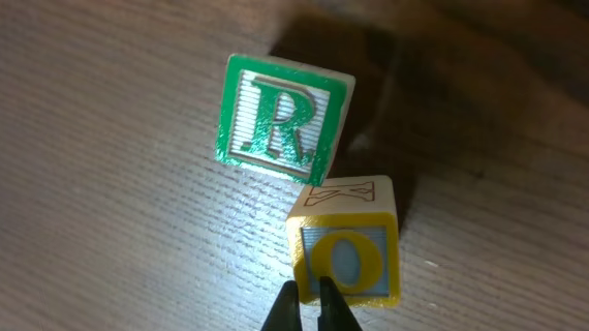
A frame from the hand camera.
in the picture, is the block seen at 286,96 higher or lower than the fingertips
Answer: higher
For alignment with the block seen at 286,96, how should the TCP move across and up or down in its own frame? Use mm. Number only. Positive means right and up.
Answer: (-3, 57)
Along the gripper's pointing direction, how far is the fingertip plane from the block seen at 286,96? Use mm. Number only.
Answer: 11
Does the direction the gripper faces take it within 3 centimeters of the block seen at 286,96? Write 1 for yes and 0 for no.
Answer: 0
